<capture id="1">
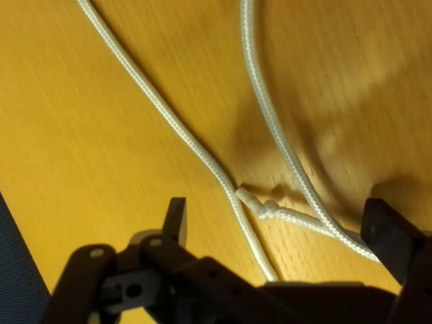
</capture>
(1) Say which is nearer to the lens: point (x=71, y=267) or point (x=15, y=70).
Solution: Point (x=71, y=267)
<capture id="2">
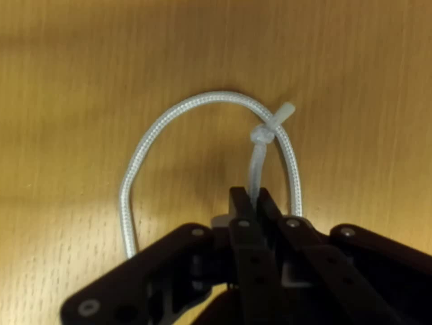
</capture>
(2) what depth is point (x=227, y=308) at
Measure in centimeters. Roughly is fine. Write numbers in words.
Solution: Nine centimetres
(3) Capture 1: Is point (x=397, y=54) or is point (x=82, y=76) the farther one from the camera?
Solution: Point (x=82, y=76)
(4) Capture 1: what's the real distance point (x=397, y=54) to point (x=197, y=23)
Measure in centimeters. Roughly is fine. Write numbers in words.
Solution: Ten centimetres
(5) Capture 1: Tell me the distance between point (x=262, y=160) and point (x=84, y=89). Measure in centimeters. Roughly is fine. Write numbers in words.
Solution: Fourteen centimetres
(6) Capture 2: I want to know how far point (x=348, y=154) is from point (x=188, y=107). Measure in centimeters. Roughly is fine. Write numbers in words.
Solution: Ten centimetres
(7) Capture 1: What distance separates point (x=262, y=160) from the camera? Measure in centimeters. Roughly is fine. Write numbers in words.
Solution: Eighteen centimetres
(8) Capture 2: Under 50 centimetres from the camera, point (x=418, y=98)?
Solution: Yes
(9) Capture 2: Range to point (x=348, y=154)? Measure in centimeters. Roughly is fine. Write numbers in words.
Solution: Twenty centimetres
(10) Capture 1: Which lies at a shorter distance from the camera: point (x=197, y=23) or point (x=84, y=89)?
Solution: Point (x=197, y=23)
